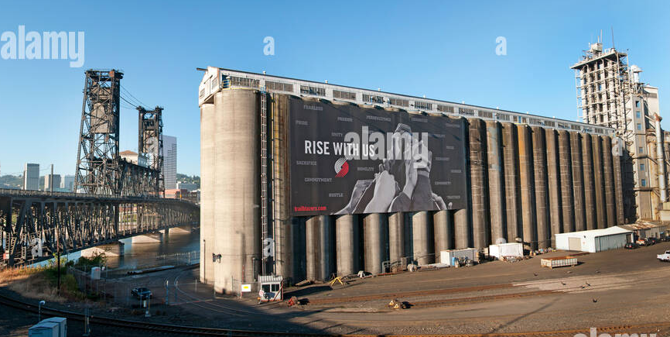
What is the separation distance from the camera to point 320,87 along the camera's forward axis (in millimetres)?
50022

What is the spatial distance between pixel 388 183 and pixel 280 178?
13313mm

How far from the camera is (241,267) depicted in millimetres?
41628

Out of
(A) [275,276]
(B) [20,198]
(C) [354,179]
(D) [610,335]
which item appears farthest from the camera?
(B) [20,198]

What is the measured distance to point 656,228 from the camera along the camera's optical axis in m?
64.5

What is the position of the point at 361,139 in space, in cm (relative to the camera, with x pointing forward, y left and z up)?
(4783, -336, 342)

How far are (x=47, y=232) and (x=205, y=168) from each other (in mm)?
31253

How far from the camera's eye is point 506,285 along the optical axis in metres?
37.3

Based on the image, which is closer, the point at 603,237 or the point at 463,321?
the point at 463,321

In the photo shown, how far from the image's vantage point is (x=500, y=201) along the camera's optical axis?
57.4 m

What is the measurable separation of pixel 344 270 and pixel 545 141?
4336 centimetres

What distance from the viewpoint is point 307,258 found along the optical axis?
44.2 metres

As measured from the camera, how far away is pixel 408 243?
50131 mm

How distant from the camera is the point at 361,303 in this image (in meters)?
33.9

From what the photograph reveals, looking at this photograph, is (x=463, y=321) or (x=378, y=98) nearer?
(x=463, y=321)

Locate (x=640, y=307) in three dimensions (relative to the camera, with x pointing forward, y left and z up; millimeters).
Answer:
(26071, -22306, -10180)

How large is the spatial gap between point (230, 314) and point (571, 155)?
62531 millimetres

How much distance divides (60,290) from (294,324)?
81.3 feet

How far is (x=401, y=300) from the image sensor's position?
33.6 metres

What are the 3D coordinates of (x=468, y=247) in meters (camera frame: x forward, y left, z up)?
(53.49, -18.81, -11.09)

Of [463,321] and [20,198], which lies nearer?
[463,321]

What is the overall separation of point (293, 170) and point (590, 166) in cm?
5751

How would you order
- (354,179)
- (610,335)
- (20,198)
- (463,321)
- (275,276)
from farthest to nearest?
(20,198) → (354,179) → (275,276) → (463,321) → (610,335)
